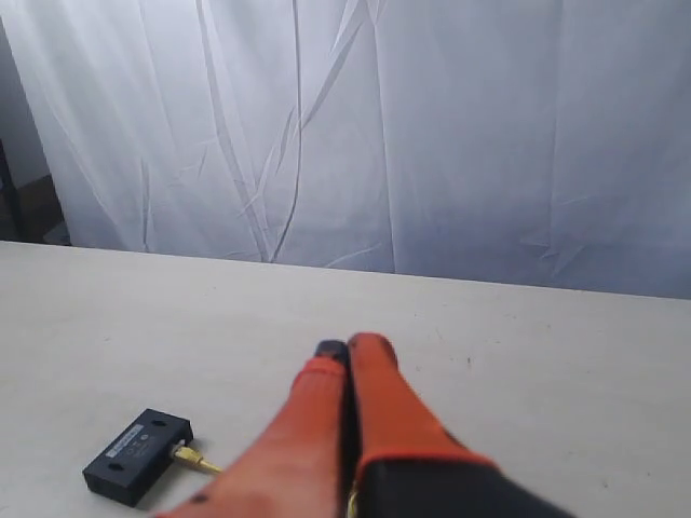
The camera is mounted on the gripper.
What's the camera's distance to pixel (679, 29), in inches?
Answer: about 25.9 in
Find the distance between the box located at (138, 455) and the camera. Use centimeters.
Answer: about 47.9 cm
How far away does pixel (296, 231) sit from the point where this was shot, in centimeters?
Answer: about 99.0 cm
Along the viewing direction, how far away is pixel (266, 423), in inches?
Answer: about 21.2 in
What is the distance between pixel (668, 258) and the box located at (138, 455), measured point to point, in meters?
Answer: about 0.723 m
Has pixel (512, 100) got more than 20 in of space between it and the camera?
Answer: yes
